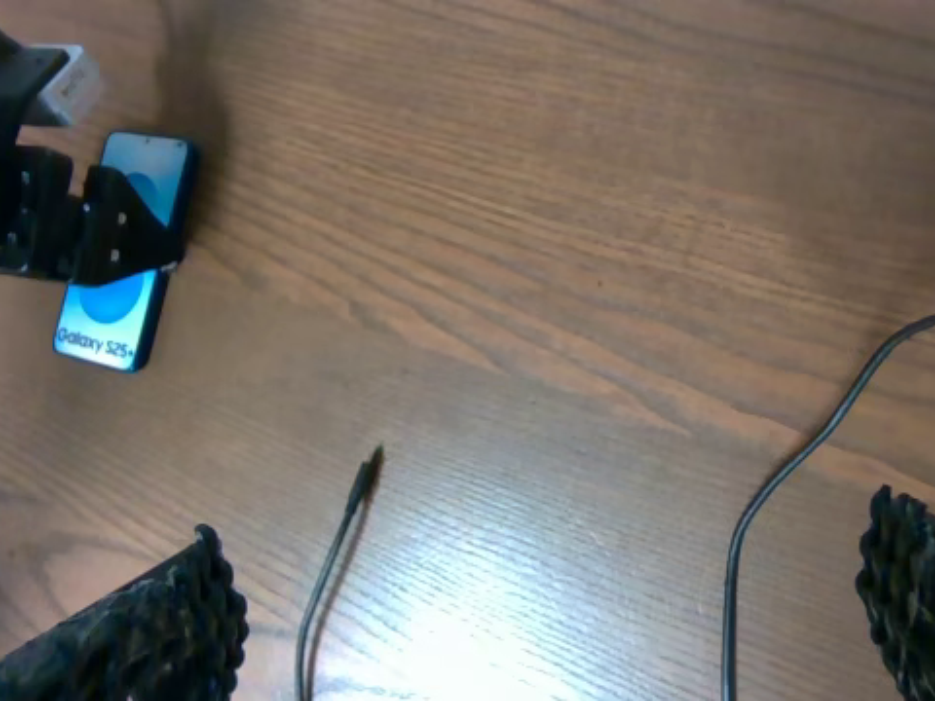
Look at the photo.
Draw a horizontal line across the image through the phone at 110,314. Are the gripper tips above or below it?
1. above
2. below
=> 2
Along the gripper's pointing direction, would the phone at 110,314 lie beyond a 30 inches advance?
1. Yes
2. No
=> 2
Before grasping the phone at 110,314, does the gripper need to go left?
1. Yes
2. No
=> 1
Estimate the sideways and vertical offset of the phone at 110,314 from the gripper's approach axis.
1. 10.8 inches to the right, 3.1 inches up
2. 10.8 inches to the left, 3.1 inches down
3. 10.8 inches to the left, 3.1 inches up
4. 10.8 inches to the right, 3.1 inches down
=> 2
